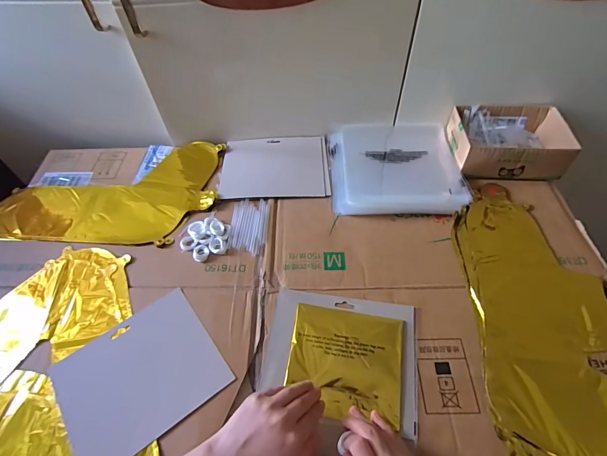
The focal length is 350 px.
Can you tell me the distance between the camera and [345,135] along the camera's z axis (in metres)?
0.702

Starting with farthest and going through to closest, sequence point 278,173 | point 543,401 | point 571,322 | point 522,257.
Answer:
point 278,173 → point 522,257 → point 571,322 → point 543,401

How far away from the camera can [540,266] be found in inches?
21.16

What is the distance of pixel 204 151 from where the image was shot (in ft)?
2.315

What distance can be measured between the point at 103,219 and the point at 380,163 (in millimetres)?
512

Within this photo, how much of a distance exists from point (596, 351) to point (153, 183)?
2.433 ft

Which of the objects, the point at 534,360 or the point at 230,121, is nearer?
the point at 534,360

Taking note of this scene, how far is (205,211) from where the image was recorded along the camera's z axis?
618 mm

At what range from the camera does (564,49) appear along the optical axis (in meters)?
0.661

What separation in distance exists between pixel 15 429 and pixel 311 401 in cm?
36.5

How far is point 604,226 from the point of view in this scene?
1.240 m

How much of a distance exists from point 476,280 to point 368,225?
0.183 meters

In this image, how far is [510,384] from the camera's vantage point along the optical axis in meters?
0.447

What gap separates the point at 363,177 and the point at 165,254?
365mm

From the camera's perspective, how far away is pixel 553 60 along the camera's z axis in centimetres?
67.9

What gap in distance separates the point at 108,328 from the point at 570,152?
0.782 m

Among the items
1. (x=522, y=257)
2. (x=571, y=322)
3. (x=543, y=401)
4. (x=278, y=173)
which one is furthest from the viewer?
(x=278, y=173)

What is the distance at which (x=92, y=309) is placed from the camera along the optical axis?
517 millimetres

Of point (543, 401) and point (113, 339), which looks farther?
point (113, 339)

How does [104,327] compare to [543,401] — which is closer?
[543,401]

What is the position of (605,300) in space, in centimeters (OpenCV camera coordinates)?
(42.8, 10.2, 50.4)

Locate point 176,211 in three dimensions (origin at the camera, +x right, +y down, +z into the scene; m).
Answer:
(-0.224, -0.030, 0.619)

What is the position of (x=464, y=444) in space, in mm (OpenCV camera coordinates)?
(188, 252, 414)
